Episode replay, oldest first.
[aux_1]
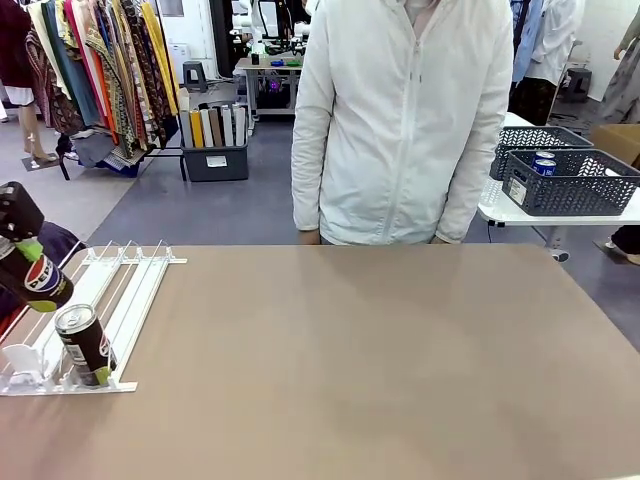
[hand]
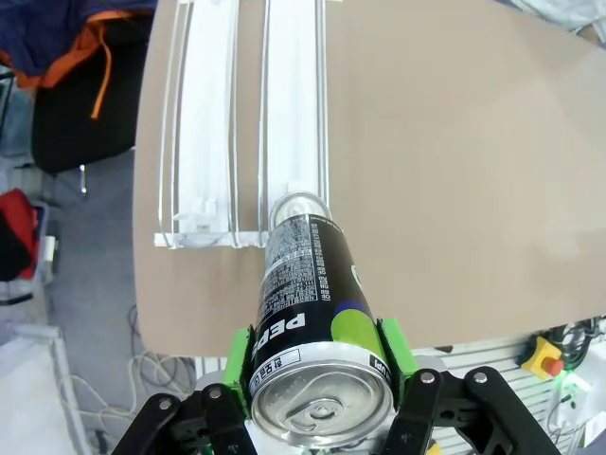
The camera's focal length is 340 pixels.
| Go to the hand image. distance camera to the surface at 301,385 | 112 mm |
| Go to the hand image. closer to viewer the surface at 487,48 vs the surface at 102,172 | The surface at 487,48 |
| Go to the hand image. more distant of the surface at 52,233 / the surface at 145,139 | The surface at 52,233 |
